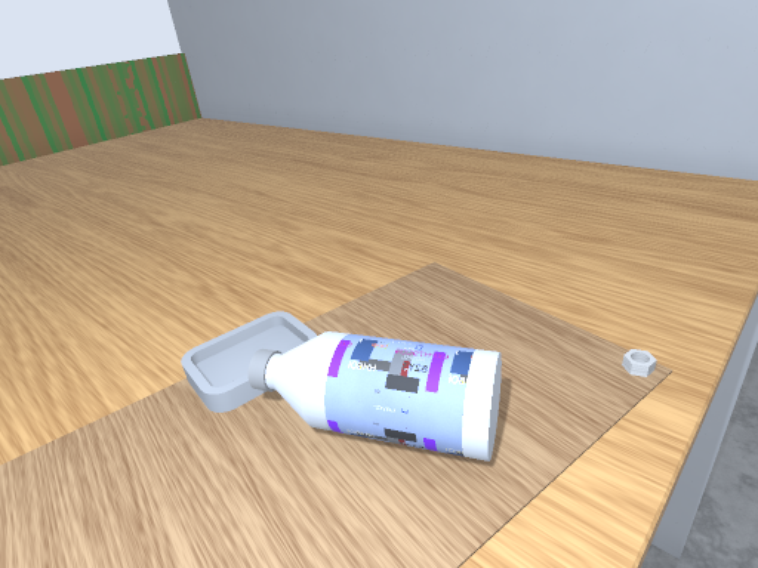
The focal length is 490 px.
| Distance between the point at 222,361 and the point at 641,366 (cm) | 33 centimetres |
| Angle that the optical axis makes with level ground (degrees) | 30 degrees |
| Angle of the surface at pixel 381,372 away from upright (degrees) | 60 degrees |
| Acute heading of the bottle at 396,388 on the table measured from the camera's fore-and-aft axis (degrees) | 68 degrees |
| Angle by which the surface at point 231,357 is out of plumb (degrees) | 89 degrees |
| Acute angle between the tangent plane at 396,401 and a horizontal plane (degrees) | 58 degrees |
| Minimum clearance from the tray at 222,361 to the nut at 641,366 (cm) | 24 centimetres |
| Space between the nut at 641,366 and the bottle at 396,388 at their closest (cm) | 11 centimetres |
